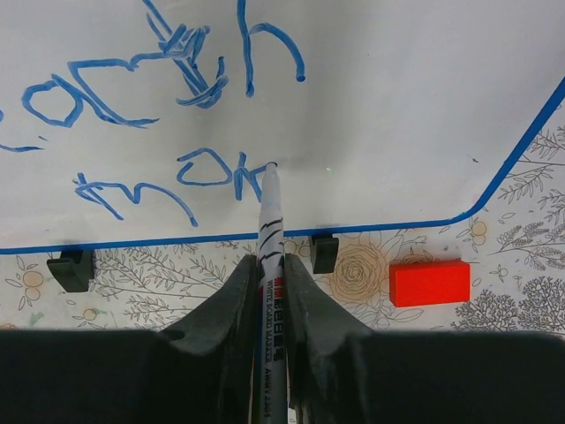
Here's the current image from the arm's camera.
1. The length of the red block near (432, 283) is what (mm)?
52 mm
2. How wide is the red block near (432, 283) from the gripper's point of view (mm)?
27 mm
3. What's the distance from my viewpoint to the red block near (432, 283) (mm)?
247 mm
